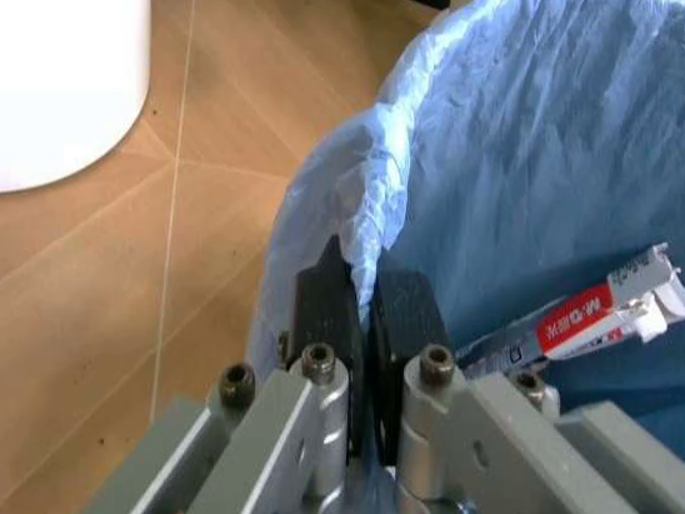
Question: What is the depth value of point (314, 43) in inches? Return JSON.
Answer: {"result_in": 28.4}

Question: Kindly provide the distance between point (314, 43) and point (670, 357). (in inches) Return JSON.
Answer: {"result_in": 25.4}

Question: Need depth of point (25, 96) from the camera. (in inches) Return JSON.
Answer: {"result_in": 14.2}

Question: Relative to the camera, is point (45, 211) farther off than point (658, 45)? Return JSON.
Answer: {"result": true}

